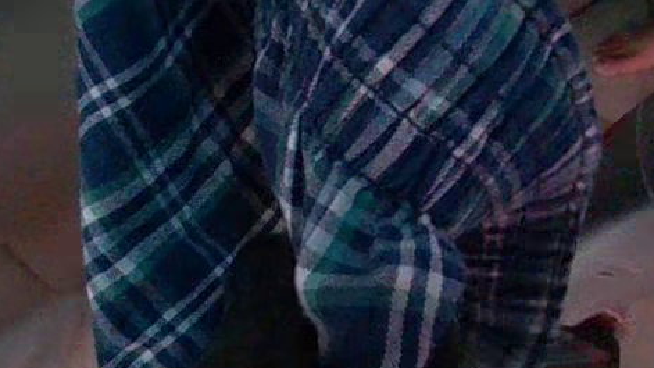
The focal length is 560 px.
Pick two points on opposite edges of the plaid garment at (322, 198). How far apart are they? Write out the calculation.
Actual size ≈ 8.5 cm
Endpoints: (82, 207), (587, 190)
Size in pixels = √((587 − 82)² + (207 − 190)²) = 505 px
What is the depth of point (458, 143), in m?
0.070
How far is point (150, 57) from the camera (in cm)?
9.6
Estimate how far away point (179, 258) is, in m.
0.101
